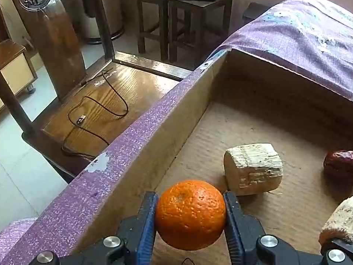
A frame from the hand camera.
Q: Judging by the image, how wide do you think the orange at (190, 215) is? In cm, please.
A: 3.3 centimetres
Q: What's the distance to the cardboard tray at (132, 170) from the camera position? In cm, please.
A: Somewhere near 12.4 centimetres.
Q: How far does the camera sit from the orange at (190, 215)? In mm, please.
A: Somewhere near 97 millimetres.
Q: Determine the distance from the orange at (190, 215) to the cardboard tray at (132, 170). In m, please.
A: Estimated: 0.045 metres.
